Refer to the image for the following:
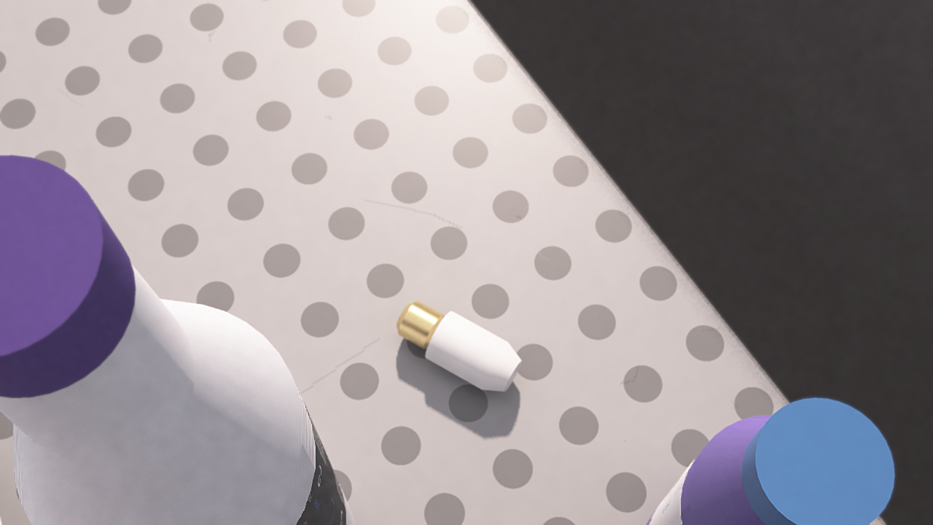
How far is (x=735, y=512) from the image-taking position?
265 millimetres

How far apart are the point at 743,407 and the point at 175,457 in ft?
0.763

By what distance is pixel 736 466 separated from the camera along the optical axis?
0.875ft

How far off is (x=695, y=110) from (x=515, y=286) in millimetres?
214

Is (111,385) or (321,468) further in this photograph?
(321,468)

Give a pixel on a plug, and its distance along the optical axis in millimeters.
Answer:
(460, 346), 374 millimeters

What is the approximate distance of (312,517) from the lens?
0.267 metres

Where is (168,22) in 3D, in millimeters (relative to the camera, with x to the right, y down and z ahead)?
(-116, -94, 445)

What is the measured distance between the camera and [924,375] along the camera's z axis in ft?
1.683

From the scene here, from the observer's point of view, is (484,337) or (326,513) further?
(484,337)

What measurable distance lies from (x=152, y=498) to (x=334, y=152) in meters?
0.232

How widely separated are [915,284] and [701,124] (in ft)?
0.461

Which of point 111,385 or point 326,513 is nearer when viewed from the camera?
point 111,385

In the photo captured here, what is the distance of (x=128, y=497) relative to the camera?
0.669ft

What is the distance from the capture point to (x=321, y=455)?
0.274 m

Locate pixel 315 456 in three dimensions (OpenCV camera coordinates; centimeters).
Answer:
(-3.4, 4.4, 26.0)

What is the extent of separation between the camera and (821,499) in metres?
0.244

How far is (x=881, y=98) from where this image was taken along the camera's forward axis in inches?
17.16
